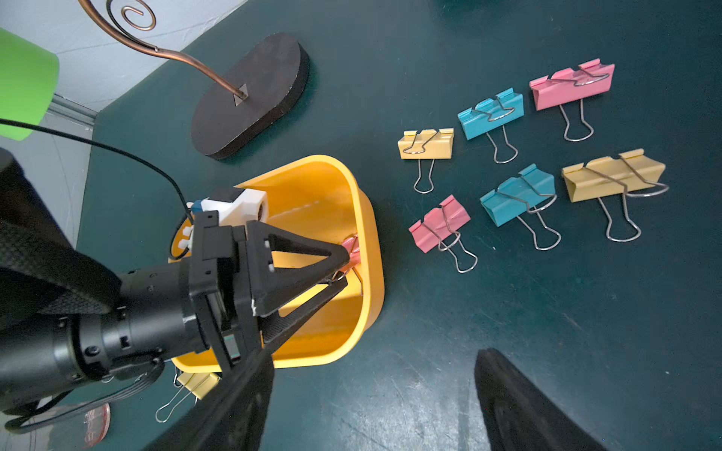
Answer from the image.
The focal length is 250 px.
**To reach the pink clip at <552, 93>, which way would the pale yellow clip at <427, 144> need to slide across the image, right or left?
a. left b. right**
b

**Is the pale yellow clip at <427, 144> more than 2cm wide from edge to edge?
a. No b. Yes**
b

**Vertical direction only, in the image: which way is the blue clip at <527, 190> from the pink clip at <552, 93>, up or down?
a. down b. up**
a

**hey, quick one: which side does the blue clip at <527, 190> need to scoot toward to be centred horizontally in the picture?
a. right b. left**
b

